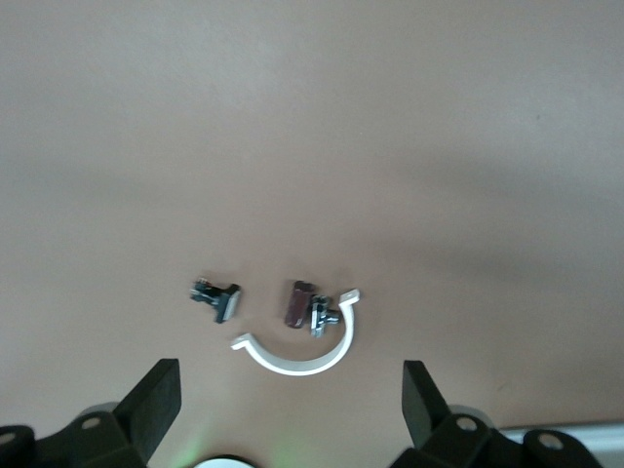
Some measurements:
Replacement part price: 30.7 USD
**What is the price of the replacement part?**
The replacement part costs 30.7 USD.

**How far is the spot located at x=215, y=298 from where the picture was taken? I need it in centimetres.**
52.7

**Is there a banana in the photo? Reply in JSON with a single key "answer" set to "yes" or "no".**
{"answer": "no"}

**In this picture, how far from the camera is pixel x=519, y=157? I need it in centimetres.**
45.2

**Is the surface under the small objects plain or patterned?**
Plain, with faint shadows

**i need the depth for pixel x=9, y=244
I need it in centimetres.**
54.4

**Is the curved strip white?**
Yes, it is white

